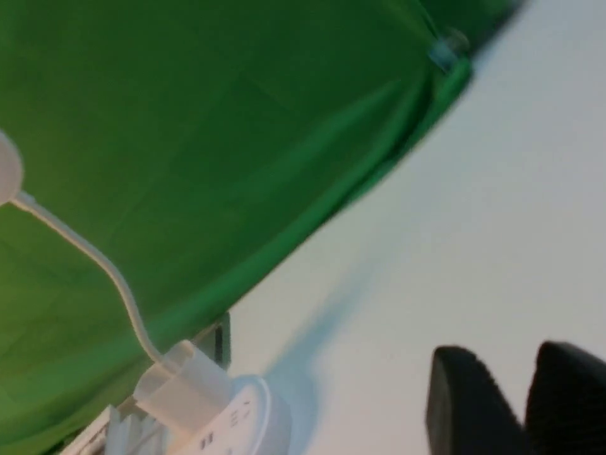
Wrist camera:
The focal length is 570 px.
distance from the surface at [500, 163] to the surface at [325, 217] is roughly 22.6 cm
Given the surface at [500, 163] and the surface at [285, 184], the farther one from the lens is the surface at [285, 184].
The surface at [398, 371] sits 40.7 cm from the camera.
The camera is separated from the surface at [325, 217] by 65.7 cm.
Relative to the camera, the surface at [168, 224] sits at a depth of 63.6 cm.
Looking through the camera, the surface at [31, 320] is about 65.8 cm away.
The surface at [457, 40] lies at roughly 62.3 cm from the camera.
